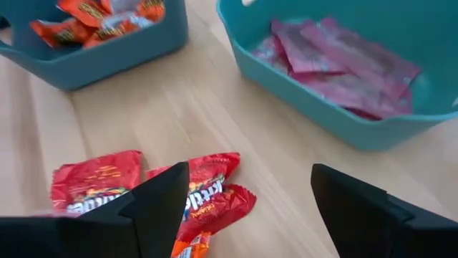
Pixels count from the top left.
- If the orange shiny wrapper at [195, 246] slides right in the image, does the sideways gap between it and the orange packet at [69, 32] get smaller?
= no
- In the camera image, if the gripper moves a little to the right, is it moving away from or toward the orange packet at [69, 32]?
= away from
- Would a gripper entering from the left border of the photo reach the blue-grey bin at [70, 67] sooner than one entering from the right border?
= yes
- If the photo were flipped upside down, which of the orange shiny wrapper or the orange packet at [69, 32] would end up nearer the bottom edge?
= the orange packet
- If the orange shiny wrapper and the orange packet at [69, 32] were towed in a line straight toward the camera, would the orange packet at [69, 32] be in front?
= no
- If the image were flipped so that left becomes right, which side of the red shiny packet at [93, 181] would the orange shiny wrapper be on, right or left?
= left
